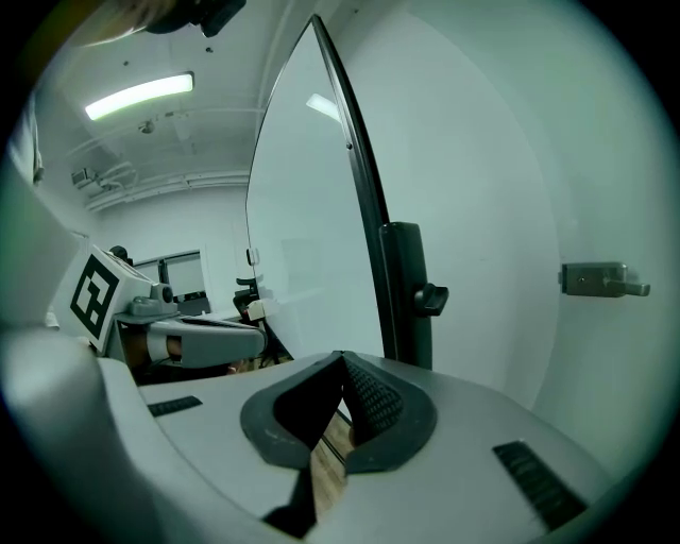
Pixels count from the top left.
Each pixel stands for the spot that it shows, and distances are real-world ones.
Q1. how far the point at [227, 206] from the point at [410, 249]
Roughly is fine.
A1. About 306cm apart.

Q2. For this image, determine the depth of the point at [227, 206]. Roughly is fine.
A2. Depth: 224cm.

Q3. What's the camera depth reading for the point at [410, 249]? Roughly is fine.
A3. Approximately 11cm.

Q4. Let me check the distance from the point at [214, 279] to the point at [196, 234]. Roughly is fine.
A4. Estimated: 81cm.

